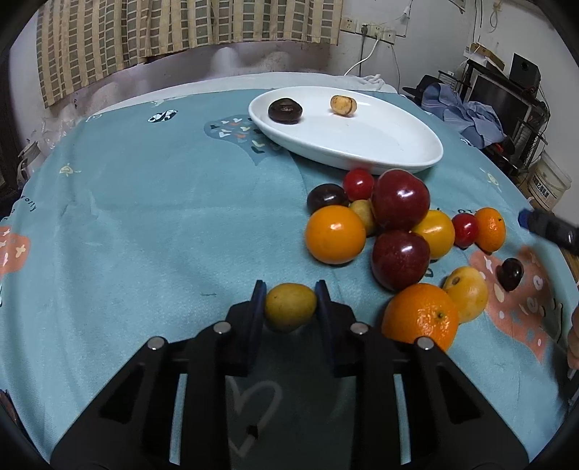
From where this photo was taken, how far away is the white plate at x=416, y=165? Approximately 17 centimetres.
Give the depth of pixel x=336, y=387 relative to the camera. That's 9 centimetres.
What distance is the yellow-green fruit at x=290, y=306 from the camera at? About 10 centimetres.
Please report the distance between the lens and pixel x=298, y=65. Close to 86 centimetres.
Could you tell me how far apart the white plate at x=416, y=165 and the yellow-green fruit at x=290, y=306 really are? Around 17 centimetres.
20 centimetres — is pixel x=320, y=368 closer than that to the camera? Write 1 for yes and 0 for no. 1
